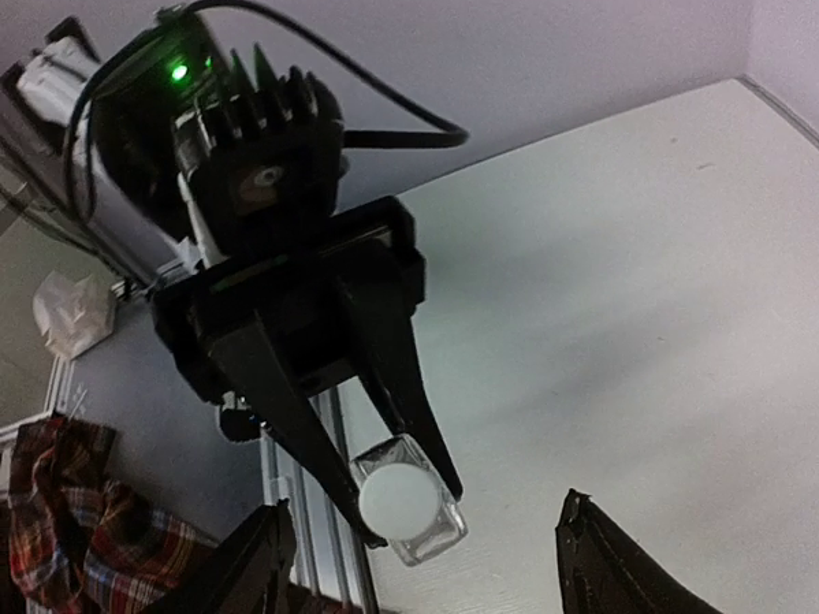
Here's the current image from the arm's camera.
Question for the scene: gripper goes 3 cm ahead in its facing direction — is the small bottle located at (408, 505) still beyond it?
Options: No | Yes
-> No
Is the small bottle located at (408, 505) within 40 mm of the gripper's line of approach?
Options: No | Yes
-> Yes
